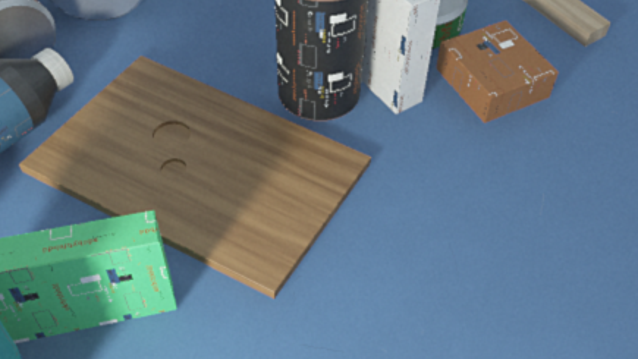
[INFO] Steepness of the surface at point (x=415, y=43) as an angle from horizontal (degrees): 90
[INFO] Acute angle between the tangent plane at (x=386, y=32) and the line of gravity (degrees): 0
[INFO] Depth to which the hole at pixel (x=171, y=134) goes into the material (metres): 0.004
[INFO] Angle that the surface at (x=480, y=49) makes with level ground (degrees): 0
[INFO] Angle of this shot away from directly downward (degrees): 40
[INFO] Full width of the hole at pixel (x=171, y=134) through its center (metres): 0.028
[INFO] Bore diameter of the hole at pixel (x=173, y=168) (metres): 0.018
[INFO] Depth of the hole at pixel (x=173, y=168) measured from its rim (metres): 0.003
